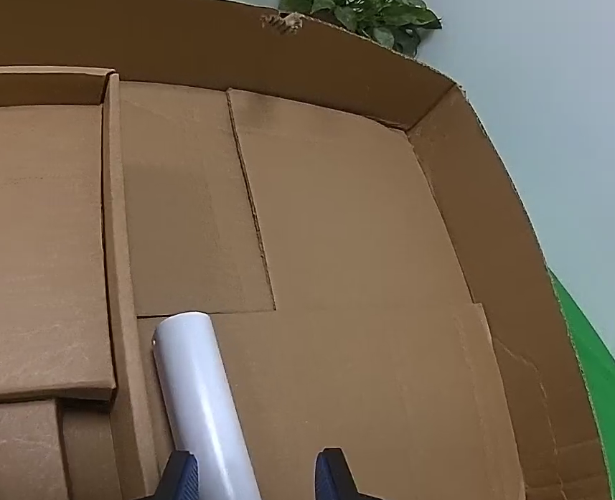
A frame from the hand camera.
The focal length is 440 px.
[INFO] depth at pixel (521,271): 32.2 cm
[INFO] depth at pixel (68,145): 18.1 cm
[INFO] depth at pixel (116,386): 14.3 cm
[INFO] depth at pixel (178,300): 22.7 cm
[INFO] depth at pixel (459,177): 38.1 cm
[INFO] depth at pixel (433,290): 33.1 cm
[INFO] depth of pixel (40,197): 16.2 cm
